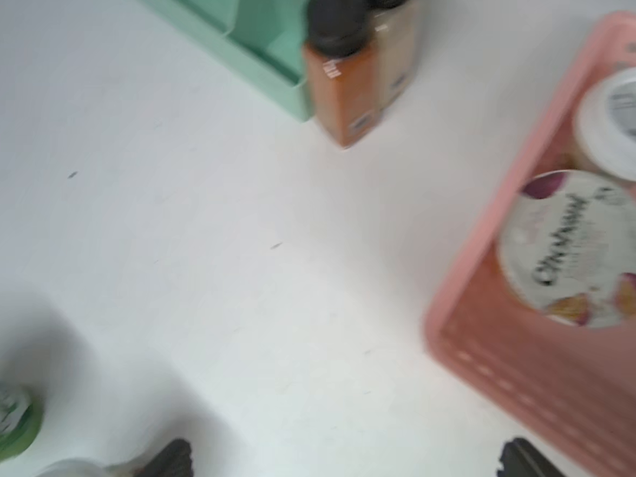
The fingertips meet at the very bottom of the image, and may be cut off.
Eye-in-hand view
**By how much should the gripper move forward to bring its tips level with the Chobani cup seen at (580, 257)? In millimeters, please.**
136 mm.

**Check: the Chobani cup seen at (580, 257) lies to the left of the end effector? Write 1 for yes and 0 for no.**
0

